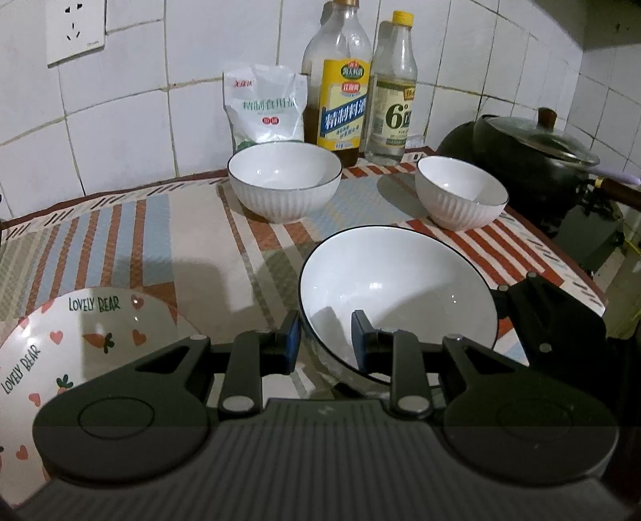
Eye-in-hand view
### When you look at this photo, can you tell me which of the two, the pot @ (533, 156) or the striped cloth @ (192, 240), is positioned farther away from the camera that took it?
The pot.

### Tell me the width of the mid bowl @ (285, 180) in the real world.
Approximately 11.4 cm.

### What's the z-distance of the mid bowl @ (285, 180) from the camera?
Approximately 34.8 cm.

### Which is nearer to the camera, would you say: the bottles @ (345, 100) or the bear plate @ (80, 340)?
The bear plate.

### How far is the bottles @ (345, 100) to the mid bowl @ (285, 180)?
Approximately 13.8 cm.

